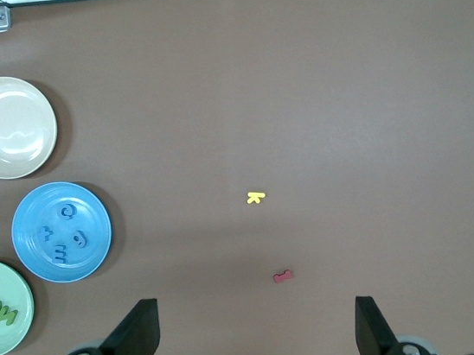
Is the blue plate's width bigger than 20 inches? Yes or no?
No
i need the depth for the blue plate
Measure in inches. Leave out the unit.
25.9
